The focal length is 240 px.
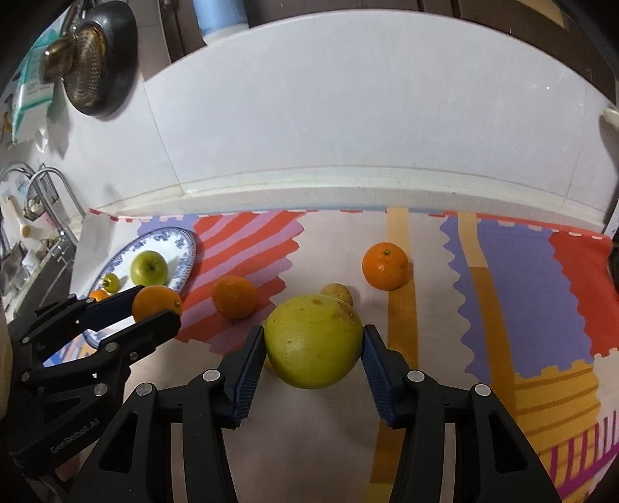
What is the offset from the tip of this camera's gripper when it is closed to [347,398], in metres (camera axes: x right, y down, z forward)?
(0.023, 0.055, 0.016)

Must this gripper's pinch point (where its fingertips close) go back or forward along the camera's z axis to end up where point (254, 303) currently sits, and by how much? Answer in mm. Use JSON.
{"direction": "forward", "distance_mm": 67}

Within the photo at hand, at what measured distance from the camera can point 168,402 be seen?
6.2 centimetres

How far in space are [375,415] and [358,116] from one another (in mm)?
266

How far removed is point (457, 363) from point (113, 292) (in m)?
0.407

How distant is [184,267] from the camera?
0.250 meters

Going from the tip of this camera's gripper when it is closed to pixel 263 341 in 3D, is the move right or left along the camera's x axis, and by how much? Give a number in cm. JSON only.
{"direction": "left", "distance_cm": 2.5}

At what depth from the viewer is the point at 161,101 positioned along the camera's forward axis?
21.6 cm

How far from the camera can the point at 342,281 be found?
0.219 meters

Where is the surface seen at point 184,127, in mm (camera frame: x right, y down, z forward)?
(-173, -187, 247)

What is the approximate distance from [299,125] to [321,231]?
125 mm

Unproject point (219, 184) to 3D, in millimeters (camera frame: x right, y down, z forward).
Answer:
(-133, -117, 309)

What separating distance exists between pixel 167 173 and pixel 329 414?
389 mm

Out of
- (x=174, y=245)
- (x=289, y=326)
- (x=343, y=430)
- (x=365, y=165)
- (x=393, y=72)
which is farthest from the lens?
(x=174, y=245)

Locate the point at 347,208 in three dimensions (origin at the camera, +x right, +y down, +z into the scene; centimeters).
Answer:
(4.1, -6.9, 27.8)

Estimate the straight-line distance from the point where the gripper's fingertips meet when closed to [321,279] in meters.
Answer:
0.097

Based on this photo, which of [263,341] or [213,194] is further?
[213,194]

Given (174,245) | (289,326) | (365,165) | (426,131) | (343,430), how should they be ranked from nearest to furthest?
(289,326)
(343,430)
(426,131)
(365,165)
(174,245)

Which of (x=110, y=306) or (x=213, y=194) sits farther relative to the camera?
(x=213, y=194)

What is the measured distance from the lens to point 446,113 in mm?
178

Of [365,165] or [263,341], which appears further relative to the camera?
[365,165]

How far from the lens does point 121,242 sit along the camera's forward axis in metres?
0.353

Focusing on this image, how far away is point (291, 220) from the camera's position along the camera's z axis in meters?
0.285

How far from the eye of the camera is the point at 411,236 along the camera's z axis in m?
0.242

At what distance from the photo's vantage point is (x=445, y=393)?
0.224ft

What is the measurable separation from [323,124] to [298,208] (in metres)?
0.111

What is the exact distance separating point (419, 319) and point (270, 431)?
0.143 metres
